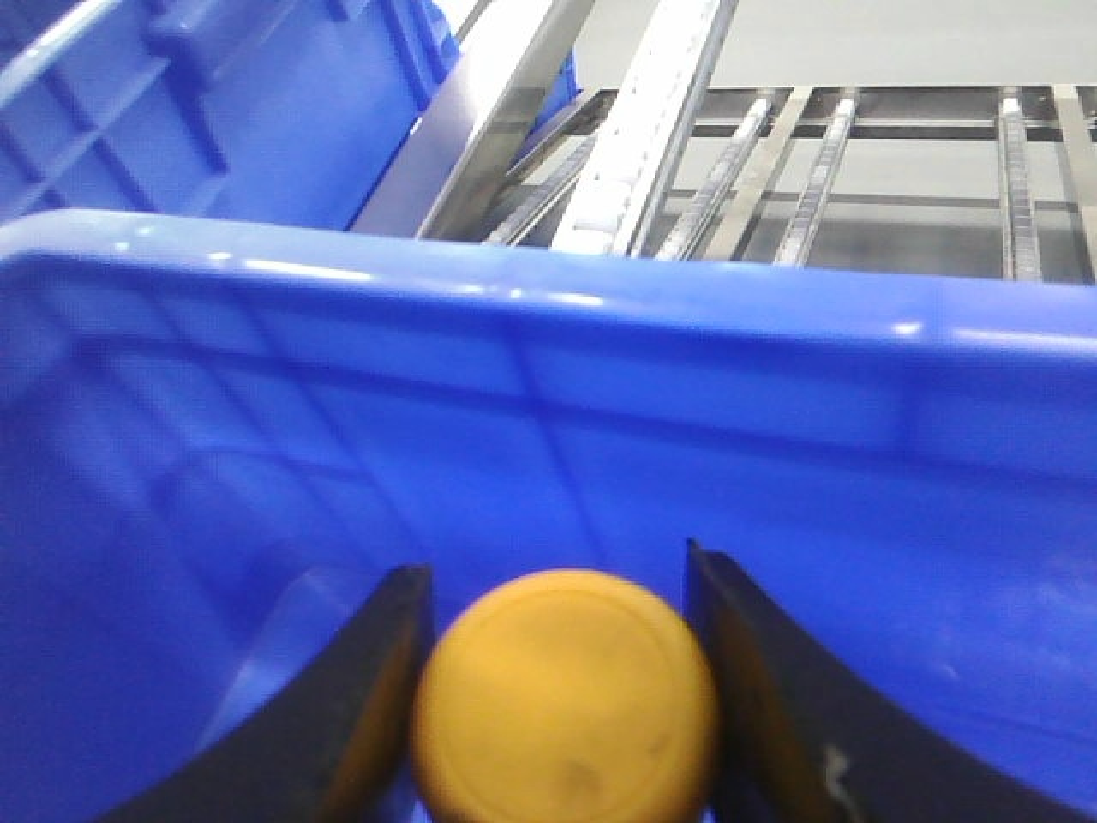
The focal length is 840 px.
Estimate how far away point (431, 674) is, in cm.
9.9
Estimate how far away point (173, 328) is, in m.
0.200
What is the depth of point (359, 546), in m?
0.279
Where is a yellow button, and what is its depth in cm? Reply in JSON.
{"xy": [566, 702], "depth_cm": 9.4}
